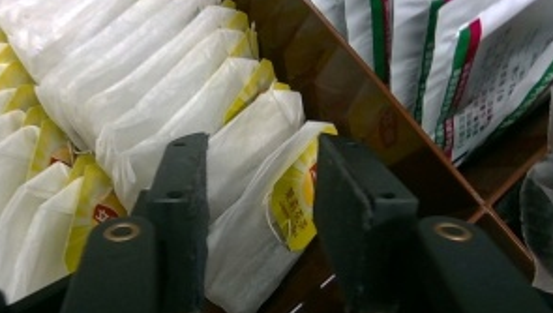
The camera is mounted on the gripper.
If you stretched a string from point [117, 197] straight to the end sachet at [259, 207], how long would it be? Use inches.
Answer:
1.5
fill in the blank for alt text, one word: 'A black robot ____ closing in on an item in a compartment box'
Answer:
gripper
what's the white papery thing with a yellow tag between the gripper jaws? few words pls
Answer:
a tea bag
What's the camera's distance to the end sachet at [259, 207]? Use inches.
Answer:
4.2
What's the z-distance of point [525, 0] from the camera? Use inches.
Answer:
4.5
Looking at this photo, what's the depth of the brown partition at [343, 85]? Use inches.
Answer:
4.3
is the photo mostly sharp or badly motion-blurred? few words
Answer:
mostly sharp
